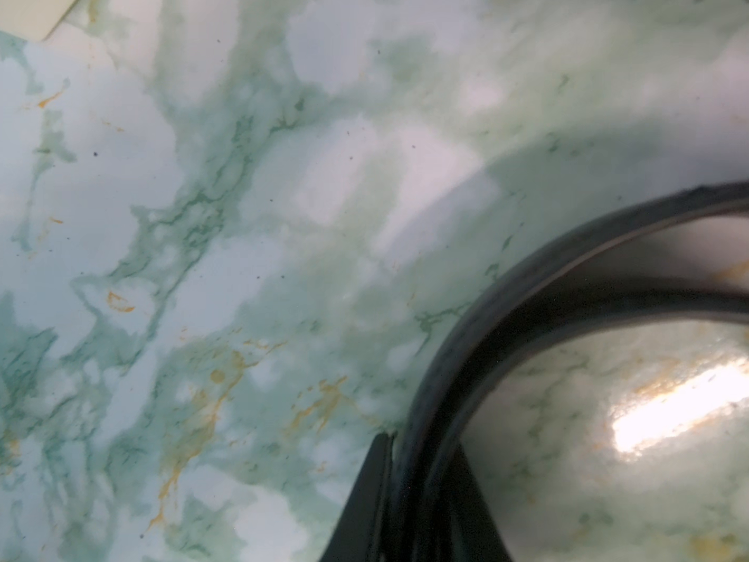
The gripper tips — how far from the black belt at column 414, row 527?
0.021 m.
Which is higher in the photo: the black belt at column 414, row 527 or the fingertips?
The fingertips.
